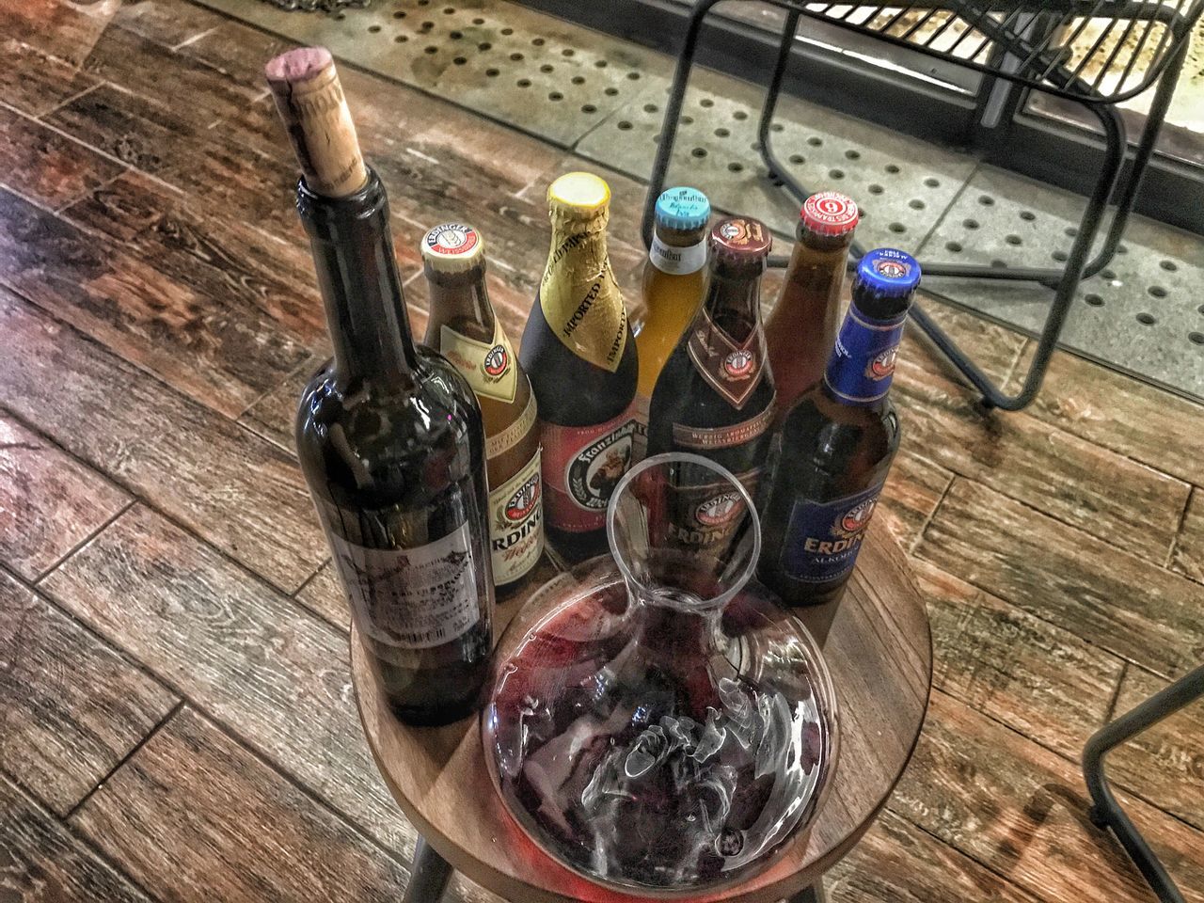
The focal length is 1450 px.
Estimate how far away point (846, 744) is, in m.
0.665
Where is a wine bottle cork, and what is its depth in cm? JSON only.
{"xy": [318, 120], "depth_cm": 47.2}
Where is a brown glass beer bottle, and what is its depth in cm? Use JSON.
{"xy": [580, 371], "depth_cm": 68.0}
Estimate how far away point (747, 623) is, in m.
0.677
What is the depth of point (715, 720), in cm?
63.7
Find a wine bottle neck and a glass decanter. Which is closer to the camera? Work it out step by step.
Wine bottle neck: at (360, 283), depth ≈ 53.7 cm
Glass decanter: at (662, 696), depth ≈ 63.9 cm
Depths: 53.7 < 63.9
Closer to the camera: wine bottle neck
